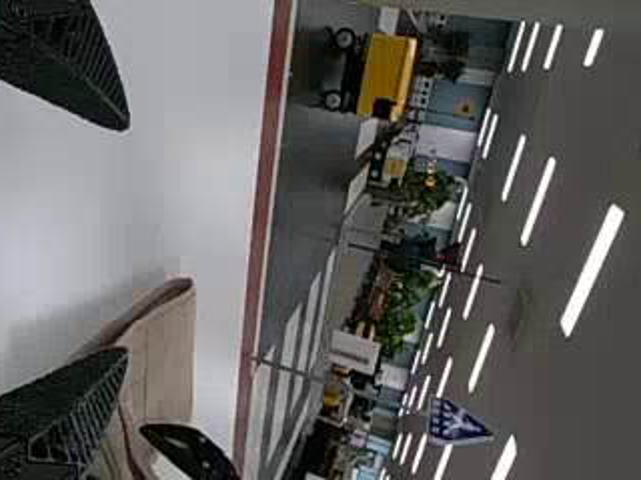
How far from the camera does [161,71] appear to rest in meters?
0.378

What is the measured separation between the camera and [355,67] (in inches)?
166.72

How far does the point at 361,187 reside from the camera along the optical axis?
26.549 ft

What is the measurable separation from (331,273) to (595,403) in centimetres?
391.2

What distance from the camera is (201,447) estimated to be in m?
0.393

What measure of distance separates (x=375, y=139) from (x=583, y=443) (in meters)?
6.335

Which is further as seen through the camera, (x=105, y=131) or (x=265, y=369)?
(x=265, y=369)

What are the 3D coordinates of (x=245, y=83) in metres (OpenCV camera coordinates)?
(-0.096, -0.201, 0.547)

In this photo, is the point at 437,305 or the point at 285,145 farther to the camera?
the point at 437,305

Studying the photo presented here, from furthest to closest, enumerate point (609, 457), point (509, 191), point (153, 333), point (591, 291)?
1. point (509, 191)
2. point (591, 291)
3. point (609, 457)
4. point (153, 333)

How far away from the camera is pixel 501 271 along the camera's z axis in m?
7.328

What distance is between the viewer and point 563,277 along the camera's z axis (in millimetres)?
4749

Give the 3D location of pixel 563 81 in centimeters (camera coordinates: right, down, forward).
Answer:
(357.3, -234.8, 649.7)

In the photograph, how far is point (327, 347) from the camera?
7.832 meters

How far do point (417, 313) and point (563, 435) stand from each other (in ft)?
22.460

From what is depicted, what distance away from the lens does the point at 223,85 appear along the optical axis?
496 mm

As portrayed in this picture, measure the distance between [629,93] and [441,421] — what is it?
3.542 m

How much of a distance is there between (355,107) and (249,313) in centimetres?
223.3

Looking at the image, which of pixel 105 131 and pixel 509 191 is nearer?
pixel 105 131

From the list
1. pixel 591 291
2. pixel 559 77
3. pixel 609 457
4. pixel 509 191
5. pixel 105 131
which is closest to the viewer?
pixel 105 131

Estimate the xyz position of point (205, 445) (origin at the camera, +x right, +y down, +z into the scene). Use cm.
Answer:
(-10.7, 19.1, 39.7)

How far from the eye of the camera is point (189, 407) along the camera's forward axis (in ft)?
1.703

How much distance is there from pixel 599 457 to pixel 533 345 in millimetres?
1935
